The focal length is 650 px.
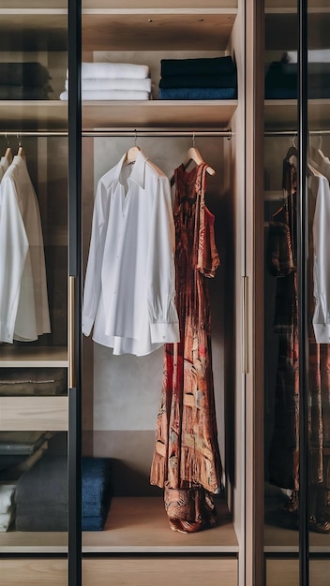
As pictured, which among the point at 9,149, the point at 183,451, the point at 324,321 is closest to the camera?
the point at 324,321

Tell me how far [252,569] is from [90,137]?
5.89ft

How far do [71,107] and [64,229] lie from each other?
0.38 m

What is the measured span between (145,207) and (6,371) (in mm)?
814

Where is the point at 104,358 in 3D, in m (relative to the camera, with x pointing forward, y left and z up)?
(2.87, 0.27, -0.29)

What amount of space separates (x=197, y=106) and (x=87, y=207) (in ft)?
2.34

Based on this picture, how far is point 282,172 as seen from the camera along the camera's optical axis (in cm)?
170

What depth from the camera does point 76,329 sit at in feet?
6.75

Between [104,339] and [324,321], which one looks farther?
[104,339]

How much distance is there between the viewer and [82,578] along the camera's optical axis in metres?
2.27

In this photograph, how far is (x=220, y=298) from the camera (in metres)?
2.85

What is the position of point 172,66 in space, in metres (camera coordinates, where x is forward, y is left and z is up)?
(2.43, -0.03, 0.84)

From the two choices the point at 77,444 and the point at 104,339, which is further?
the point at 104,339

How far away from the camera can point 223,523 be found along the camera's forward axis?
2.50 m

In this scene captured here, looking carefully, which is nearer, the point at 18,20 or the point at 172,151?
the point at 18,20

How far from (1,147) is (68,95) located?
27cm

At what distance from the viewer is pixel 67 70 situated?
6.70 feet

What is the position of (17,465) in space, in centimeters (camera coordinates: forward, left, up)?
(203, 46, -54)

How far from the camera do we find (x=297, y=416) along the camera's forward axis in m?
1.54

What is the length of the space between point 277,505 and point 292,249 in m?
0.68

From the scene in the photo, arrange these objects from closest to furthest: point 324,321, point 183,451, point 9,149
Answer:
point 324,321
point 9,149
point 183,451

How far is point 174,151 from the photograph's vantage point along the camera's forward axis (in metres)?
2.87

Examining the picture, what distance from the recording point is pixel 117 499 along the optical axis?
9.20 feet
